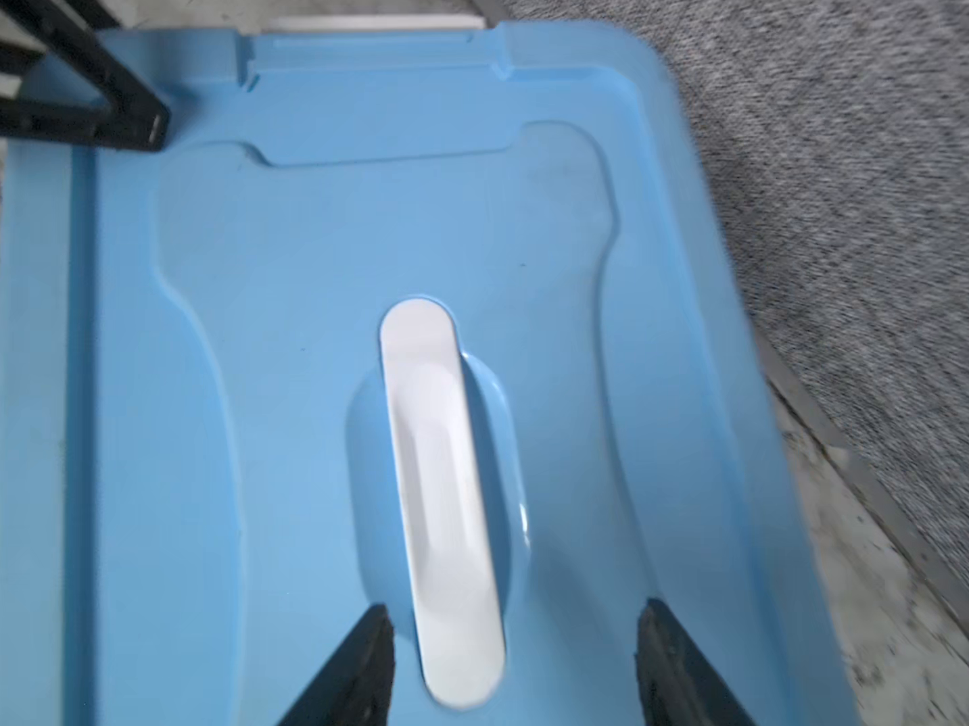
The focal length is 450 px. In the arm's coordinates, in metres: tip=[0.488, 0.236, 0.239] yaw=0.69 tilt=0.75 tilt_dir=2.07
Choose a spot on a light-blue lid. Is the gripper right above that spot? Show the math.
Light-blue lid: at (272, 405)
Going straight down, the gripper lands at: (480, 597)
Error right in the image ≈ -0.064 m
Error up in the image ≈ 0.051 m
Image right, in the arm's axes = (cos(yaw), sin(yaw)) = (cos(0.69), sin(0.69)) = (0.771, 0.637)
Image up, in the arm's axes = (-sin(yaw), cos(yaw)) = (-0.637, 0.771)
Move = error right × image right + error up × image up = -0.064 × (0.771, 0.637) + 0.051 × (-0.637, 0.771) = (-0.082, -0.001) m
New position = tip + move = (0.488, 0.236) + (-0.082, -0.001) = (0.406, 0.235) m
Distance to move = √((-0.082)² + (-0.001)²) = 0.082 m
Lined up (within 0.02 m)? 0.082 ≥ 0.02, so no
